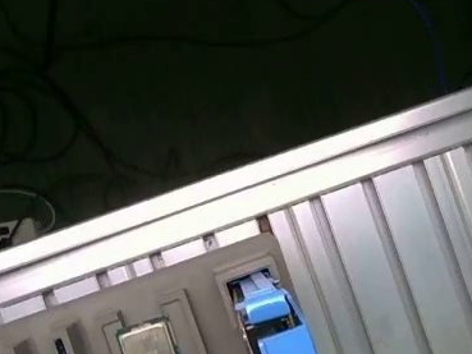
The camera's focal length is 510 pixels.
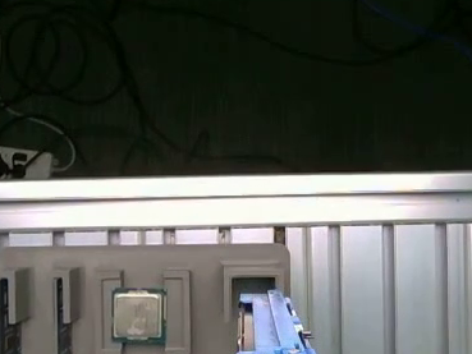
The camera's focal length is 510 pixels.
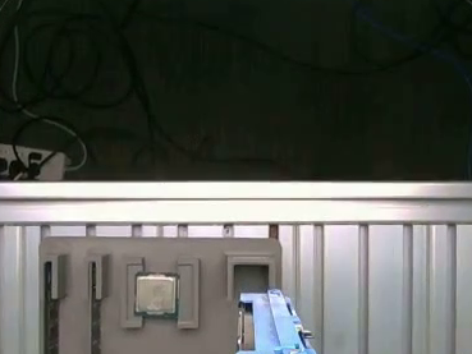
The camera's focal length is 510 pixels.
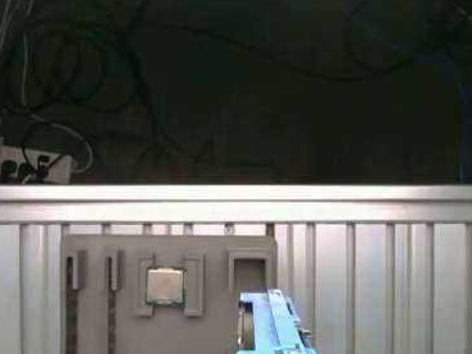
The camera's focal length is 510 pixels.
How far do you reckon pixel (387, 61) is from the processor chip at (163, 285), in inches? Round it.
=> 43 inches.
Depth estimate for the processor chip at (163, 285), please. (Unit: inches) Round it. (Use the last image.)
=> 19 inches.
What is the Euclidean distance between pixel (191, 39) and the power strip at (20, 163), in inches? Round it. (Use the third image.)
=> 21 inches.
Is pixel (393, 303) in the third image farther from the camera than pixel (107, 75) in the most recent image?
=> No.
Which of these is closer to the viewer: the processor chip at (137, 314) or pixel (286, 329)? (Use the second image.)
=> Pixel (286, 329).
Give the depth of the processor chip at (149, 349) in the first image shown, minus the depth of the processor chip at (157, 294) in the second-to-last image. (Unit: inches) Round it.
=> -3 inches.
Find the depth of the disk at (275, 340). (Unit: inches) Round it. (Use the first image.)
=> 8 inches.
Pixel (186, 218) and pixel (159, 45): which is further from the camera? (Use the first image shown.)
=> Pixel (159, 45).
